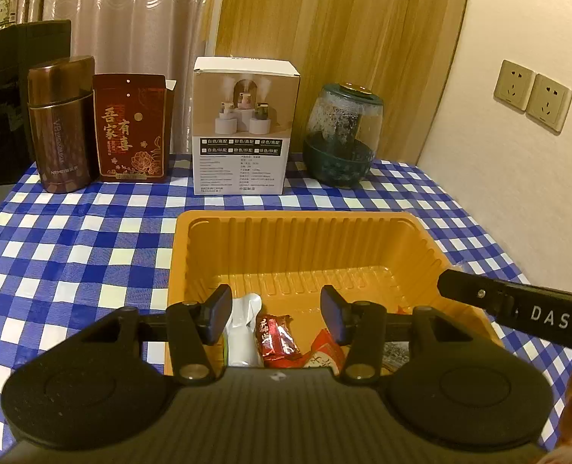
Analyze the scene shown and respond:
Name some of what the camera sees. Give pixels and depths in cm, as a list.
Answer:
- orange tray (296, 225): 28.8 cm
- wrapped snacks (277, 340): 22.9 cm

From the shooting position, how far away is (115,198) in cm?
34.7

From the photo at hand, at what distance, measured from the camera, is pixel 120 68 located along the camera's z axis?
37.74 inches

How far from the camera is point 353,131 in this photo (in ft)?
1.327

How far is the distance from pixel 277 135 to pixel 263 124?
0.085ft

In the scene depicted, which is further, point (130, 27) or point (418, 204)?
point (130, 27)

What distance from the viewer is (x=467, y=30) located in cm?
41.2

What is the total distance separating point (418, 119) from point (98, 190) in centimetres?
65.5

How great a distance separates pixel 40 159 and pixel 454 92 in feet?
2.630

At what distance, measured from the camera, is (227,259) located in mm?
287

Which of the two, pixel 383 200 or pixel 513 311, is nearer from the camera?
pixel 513 311

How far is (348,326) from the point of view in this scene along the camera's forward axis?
0.318 feet

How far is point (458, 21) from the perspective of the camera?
0.412 m

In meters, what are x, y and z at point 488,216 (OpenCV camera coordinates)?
(0.410, -0.028, 0.465)

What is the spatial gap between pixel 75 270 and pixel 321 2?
0.529 meters

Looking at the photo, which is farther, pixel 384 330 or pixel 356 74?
pixel 356 74

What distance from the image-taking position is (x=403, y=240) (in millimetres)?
322

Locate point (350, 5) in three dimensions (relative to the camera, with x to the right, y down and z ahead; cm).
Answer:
(11.8, -39.5, 37.0)
